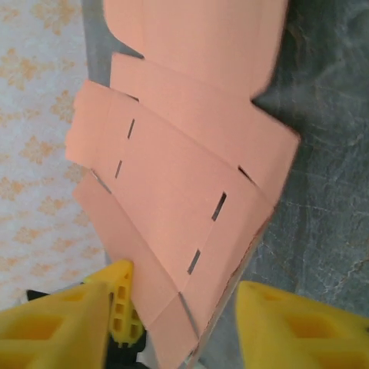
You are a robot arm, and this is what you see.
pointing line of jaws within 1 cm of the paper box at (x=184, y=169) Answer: No.
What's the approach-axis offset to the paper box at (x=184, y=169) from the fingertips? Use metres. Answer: About 0.145 m.
